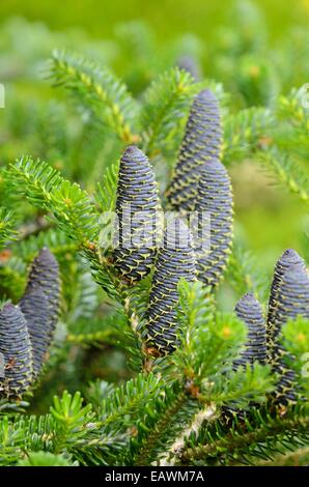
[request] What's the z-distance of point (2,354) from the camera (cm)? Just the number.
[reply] 47.3
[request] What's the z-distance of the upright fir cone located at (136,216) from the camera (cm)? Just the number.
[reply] 47.4
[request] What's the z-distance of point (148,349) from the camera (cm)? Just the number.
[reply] 48.2
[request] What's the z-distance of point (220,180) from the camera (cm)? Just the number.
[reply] 50.9
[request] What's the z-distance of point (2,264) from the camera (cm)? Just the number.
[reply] 57.1
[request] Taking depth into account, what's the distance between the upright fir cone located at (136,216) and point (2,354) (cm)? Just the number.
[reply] 8.4
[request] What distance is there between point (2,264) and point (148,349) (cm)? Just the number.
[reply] 12.3
